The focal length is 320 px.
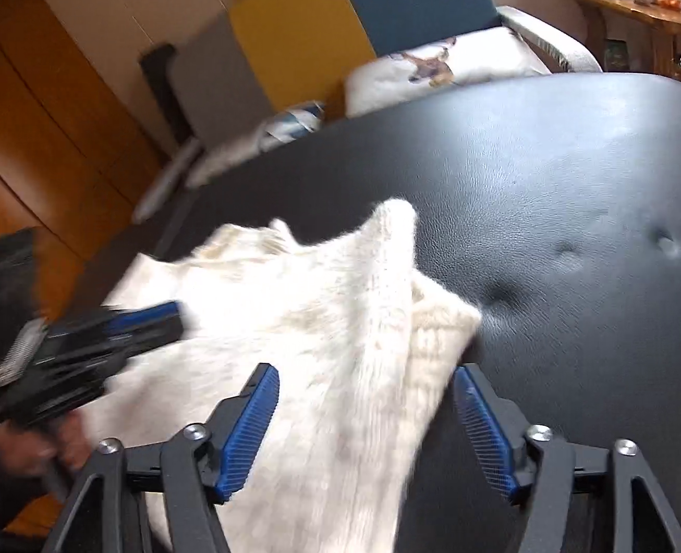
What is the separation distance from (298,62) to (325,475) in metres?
1.006

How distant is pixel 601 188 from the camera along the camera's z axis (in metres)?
0.160

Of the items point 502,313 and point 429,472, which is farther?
point 502,313

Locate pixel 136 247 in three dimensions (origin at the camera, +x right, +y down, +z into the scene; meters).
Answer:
(-0.423, -0.061, 0.565)

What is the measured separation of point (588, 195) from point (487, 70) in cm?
52.2

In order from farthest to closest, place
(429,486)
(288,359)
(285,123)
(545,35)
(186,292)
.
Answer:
(285,123) > (545,35) > (186,292) > (288,359) > (429,486)

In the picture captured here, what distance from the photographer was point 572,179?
177 mm

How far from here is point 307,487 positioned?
5.47 inches

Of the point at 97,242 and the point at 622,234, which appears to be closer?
the point at 622,234

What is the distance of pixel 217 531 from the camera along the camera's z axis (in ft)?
0.150

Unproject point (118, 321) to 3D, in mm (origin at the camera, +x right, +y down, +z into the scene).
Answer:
(-150, 29, 177)

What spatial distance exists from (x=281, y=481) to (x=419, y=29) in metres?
0.955

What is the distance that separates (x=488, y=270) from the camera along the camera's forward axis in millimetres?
173

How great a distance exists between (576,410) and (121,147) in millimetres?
1806

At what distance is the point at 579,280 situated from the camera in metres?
0.140

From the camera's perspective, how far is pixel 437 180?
24.1cm

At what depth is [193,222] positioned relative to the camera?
450mm

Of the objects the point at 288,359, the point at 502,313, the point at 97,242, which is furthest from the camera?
the point at 97,242

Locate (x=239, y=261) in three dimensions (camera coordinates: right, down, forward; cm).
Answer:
(-9.3, -1.3, 28.3)

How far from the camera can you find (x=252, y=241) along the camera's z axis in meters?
0.291

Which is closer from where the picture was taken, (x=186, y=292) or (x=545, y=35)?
(x=186, y=292)

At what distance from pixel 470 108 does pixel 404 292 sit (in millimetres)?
241

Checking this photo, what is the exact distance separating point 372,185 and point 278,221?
0.096m
